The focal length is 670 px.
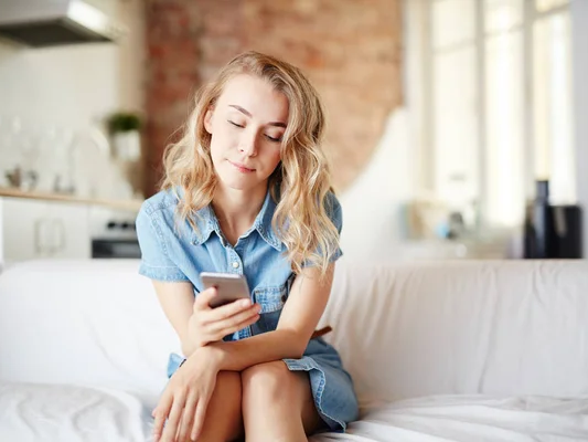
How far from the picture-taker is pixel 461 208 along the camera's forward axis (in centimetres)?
477

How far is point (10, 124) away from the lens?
3261 millimetres

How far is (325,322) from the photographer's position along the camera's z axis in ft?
5.55

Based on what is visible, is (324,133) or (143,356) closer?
(324,133)

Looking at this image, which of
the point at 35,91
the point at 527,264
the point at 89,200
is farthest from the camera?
the point at 35,91

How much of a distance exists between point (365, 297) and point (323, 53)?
3283mm

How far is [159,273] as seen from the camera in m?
1.36

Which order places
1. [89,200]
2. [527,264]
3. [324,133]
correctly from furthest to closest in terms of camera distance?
[89,200], [527,264], [324,133]

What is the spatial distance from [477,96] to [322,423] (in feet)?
12.5

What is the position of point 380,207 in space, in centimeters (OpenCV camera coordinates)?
(62, -10, 487)

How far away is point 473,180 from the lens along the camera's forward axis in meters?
4.75

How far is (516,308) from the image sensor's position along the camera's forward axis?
162cm

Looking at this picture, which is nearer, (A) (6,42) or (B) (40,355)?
(B) (40,355)

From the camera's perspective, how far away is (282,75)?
1.32 meters

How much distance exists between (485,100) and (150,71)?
234 cm

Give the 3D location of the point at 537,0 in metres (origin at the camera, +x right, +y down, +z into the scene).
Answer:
(1.55, -1.40, 4.30)

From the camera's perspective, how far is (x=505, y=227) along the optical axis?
4531 mm

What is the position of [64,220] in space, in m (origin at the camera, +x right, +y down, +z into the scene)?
(-0.95, 0.00, 2.78)

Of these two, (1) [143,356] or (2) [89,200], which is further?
(2) [89,200]

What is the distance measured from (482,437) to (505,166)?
142 inches

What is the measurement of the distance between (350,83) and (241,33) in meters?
0.83

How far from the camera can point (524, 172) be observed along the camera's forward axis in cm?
440

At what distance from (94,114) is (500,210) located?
2.73m
